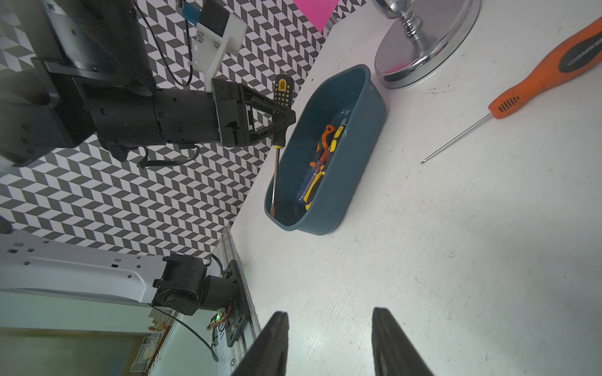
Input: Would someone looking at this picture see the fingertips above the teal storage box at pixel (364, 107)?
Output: no
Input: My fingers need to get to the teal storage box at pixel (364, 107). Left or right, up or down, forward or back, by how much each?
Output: 0.060 m right, 0.063 m up, 0.220 m forward
